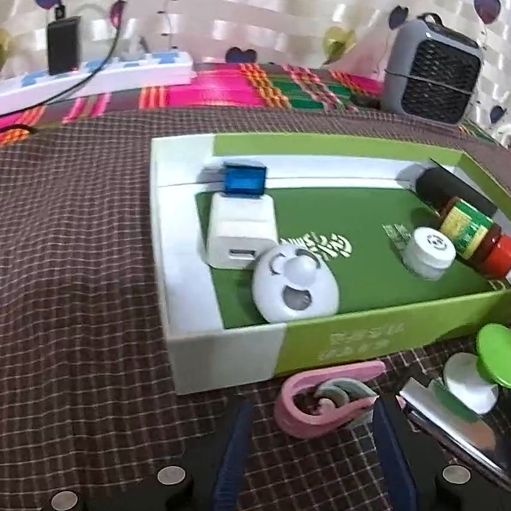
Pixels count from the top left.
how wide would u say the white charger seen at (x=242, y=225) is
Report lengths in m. It measures about 0.032 m.
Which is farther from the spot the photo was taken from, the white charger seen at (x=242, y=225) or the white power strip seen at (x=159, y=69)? The white power strip.
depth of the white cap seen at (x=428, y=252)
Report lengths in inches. It's about 7.4 in away.
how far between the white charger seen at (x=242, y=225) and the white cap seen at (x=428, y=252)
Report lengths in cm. I'd say 9.7 cm.
